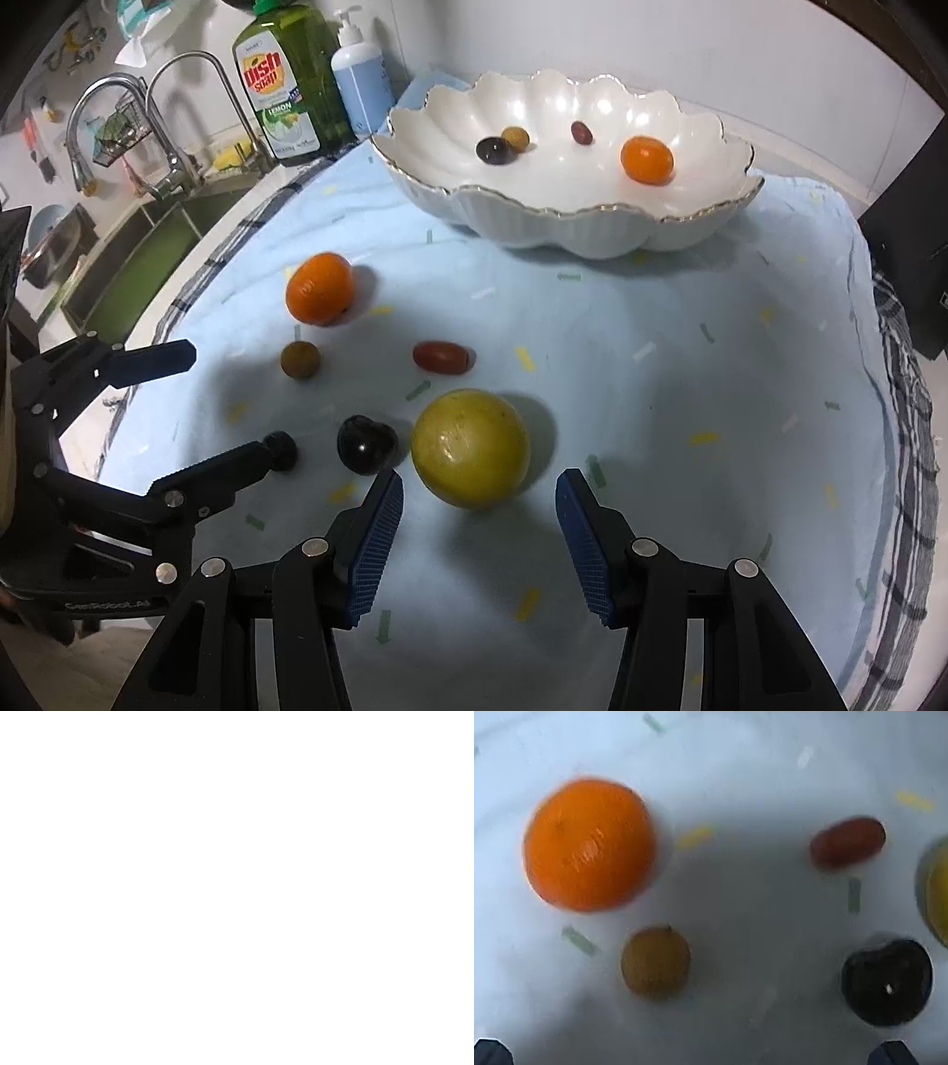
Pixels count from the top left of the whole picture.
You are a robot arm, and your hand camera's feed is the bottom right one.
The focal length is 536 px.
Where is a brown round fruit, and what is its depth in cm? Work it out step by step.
Position in the image: (656, 963)
Edge pixels: (655, 926), (655, 1001)
Apparent span = 1001 - 926 = 75 px
Actual span ≈ 2.3 cm
Depth = focal length · actual span / apparent span = 536 · 2.3 / 75 = 16.4 cm
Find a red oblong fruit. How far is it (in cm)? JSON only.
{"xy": [848, 843], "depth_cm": 18.3}
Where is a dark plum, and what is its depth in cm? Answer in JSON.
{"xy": [887, 982], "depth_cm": 14.5}
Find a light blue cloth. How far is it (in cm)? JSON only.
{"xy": [487, 724], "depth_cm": 24.0}
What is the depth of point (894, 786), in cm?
20.7
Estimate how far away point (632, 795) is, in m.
0.175
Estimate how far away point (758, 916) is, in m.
0.181
